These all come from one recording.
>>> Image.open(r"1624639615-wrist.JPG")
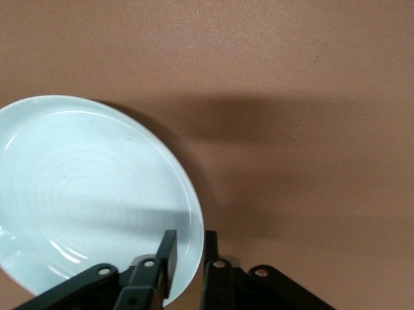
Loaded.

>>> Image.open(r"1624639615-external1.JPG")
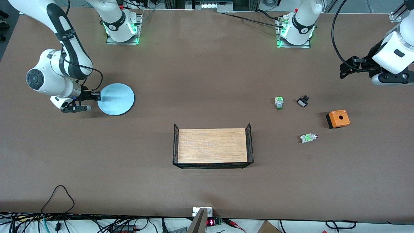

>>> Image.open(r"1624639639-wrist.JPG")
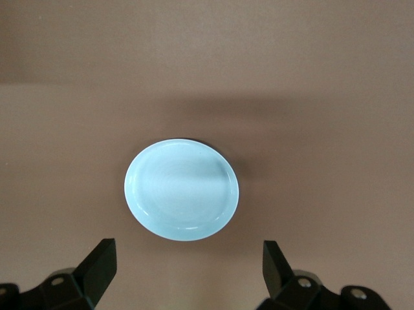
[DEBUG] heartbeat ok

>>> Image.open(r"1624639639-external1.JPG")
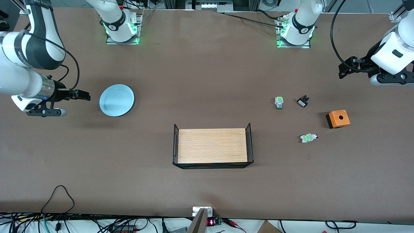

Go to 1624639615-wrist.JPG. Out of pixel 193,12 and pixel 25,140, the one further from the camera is pixel 25,140.
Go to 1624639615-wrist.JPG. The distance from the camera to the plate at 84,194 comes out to 0.186 m.
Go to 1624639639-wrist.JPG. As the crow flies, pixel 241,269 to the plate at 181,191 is 0.194 m.
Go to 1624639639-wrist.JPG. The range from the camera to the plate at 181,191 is 0.419 m.
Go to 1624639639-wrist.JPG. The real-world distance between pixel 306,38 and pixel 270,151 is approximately 0.167 m.
